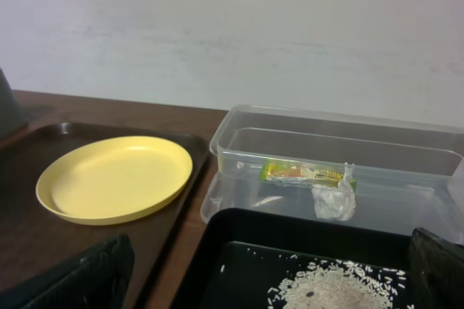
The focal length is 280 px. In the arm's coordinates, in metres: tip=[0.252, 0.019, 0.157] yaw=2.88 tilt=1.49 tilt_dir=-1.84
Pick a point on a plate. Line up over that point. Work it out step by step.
Plate: at (121, 176)
Where the gripper would land: below the picture
Offset right in the picture ≈ -0.191 m
Offset up in the picture ≈ 0.249 m
Picture right, in the arm's axes = (cos(yaw), sin(yaw)) = (cos(2.88), sin(2.88)) = (-0.966, 0.259)
Picture up, in the arm's axes = (-sin(yaw), cos(yaw)) = (-0.259, -0.966)
Move = offset right × picture right + offset up × picture up = -0.191 × (-0.966, 0.259) + 0.249 × (-0.259, -0.966) = (0.120, -0.290) m
Target = tip + move = (0.252, 0.019) + (0.120, -0.290) = (0.372, -0.271) m
Distance to move = √(0.120² + (-0.290)²) = 0.314 m
Lined up to begin with (within 0.02 m)? 0.314 ≥ 0.02, so no
